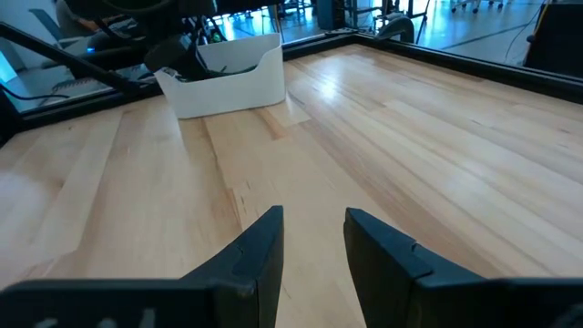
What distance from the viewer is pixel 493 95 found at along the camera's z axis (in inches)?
14.72

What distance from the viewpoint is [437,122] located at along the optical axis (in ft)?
1.109

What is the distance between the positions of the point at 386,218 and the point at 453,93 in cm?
25.9

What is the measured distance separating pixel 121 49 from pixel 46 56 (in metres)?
0.340

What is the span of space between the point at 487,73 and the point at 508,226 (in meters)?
0.298

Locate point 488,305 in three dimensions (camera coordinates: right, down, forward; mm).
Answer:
(28, 19, 40)

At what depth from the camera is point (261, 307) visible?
65mm

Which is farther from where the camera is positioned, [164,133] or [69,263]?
[164,133]

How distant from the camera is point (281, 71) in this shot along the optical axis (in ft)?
1.422

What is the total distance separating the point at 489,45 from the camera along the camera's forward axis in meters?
2.970

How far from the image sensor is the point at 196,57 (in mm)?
431

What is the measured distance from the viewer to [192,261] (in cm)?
22.5

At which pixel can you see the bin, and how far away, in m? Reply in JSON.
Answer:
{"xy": [230, 80], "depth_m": 0.425}

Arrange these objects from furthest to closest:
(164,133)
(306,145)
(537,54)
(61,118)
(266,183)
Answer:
(537,54)
(61,118)
(164,133)
(306,145)
(266,183)

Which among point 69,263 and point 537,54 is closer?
point 69,263

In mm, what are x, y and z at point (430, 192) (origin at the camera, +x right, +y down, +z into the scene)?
(118, 22, 246)

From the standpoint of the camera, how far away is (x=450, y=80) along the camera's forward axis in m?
0.433

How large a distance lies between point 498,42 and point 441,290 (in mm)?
3855
